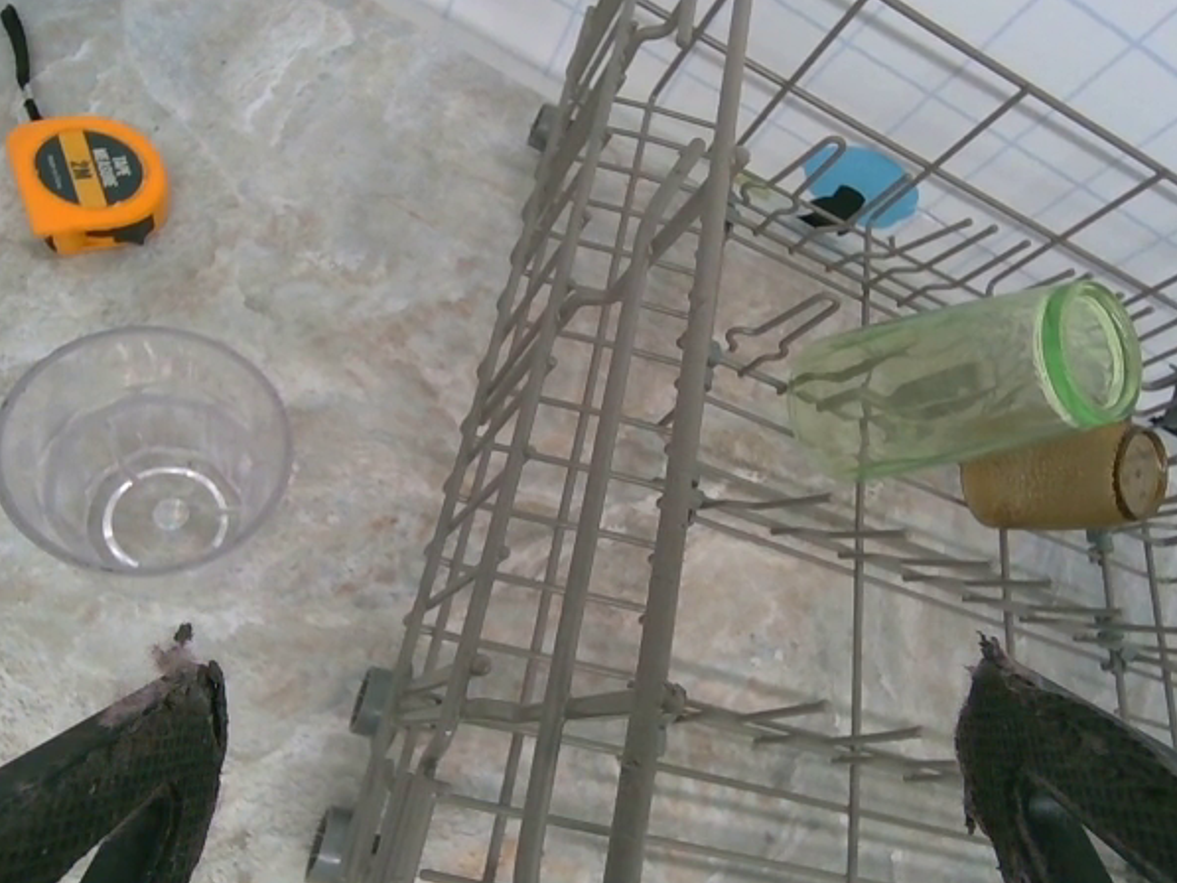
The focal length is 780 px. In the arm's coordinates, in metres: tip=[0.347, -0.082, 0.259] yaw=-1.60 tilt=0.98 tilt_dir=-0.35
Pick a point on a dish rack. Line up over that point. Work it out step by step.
Dish rack: pixel (779, 686)
Going straight down, the gripper lands at: (322, 763)
Offset right in the image ≈ 0.226 m
Offset up in the image ≈ 0.039 m
Image right, in the arm's axes = (cos(yaw), sin(yaw)) = (cos(-1.60), sin(-1.60)) = (-0.029, -1.000)
Image up, in the arm's axes = (-sin(yaw), cos(yaw)) = (1.000, -0.029)
Move = offset right × image right + offset up × image up = 0.226 × (-0.029, -1.000) + 0.039 × (1.000, -0.029) = (0.032, -0.227) m
Target = tip + move = (0.347, -0.082) + (0.032, -0.227) = (0.379, -0.309) m
Distance to move = √(0.032² + (-0.227)²) = 0.229 m
Lined up to begin with (within 0.02 m)? 0.229 ≥ 0.02, so no
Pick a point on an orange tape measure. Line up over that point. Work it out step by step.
Orange tape measure: pixel (93, 180)
Going straight down, the gripper lands at: (322, 763)
Offset right in the image ≈ -0.130 m
Offset up in the image ≈ 0.233 m
Image right, in the arm's axes = (cos(yaw), sin(yaw)) = (cos(-1.60), sin(-1.60)) = (-0.029, -1.000)
Image up, in the arm's axes = (-sin(yaw), cos(yaw)) = (1.000, -0.029)
Move = offset right × image right + offset up × image up = -0.130 × (-0.029, -1.000) + 0.233 × (1.000, -0.029) = (0.237, 0.123) m
Target = tip + move = (0.347, -0.082) + (0.237, 0.123) = (0.584, 0.041) m
Distance to move = √(0.237² + 0.123²) = 0.267 m
Lined up to begin with (within 0.02 m)? 0.267 ≥ 0.02, so no
